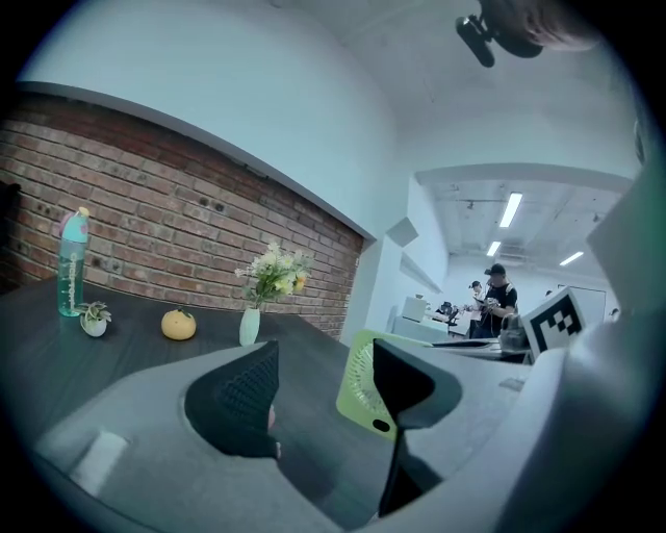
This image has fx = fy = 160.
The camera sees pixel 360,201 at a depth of 1042 mm.
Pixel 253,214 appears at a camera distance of 698 mm.
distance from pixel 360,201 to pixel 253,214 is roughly 706 mm
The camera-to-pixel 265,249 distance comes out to 766 mm.
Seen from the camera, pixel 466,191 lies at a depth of 2199 mm.
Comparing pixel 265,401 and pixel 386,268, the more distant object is pixel 386,268.
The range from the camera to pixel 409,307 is 1726 mm.
